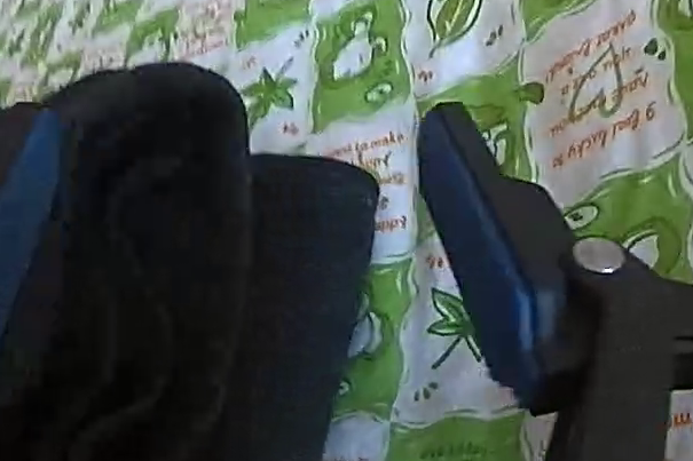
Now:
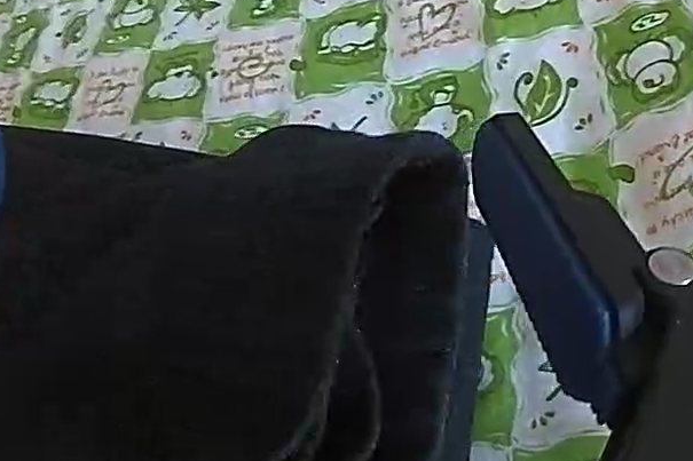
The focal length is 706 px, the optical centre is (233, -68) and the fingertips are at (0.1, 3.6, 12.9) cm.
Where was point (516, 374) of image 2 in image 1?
[404, 335]
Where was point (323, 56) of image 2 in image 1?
[262, 2]
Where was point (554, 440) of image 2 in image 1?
[434, 418]
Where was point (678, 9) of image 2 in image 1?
out of view
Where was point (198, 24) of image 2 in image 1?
out of view
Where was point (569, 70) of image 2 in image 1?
out of view
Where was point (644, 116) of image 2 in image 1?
[555, 20]
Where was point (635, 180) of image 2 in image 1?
[543, 100]
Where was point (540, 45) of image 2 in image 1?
out of view
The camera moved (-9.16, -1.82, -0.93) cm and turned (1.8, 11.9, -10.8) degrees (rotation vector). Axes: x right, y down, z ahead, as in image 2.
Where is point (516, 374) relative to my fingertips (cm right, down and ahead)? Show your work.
Match in image 1: (404, 335)
Lens distortion: too large to triangulate
Estimated depth ≈ 16.4 cm
Right of the camera ≈ 8.2 cm
Down from the camera ≈ 12.9 cm
Offset = (right, down, depth) − fingertips = (8.2, 12.9, 16.4) − (0.1, 3.6, 12.9) = (8.1, 9.3, 3.5) cm
Between the fingers? no
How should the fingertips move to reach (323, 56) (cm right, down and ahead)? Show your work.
Match in image 1: (262, 2)
Lens distortion: small
With the camera's turn undone = (262, 2) rotated by (-1.8, -11.9, 10.8) degrees = (99, 16)
Shift in x = 99 − 323 = -224 px
Pixels from centre = 99 − 233 = -134 px
Depth = (focal length × move right − pixels from centre × move ahead) ÷ shift = (706 × (-9.16) − (-134) × (-0.93)) ÷ (-224) = (-6466.96 − 124.62) ÷ (-224) = -6591.58 ÷ (-224) = 29.4 cm
Right of the camera = (x − centre x) × depth ÷ focal length = (323 − 233) × 29.4 ÷ 706 = 3.7 cm
Down from the camera = (y − centre y) × depth ÷ focal length = (56 − (-68)) × 29.4 ÷ 706 = 5.2 cm
Offset = (right, down, depth) − fingertips = (3.7, 5.2, 29.4) − (0.1, 3.6, 12.9) = (3.6, 1.6, 16.5) cm
Between the fingers? no
